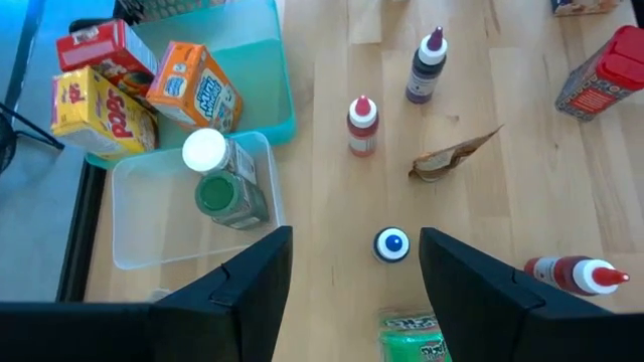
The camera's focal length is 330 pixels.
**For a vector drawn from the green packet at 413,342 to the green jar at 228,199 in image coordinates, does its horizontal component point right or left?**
left

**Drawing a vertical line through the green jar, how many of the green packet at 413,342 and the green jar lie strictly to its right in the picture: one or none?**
one

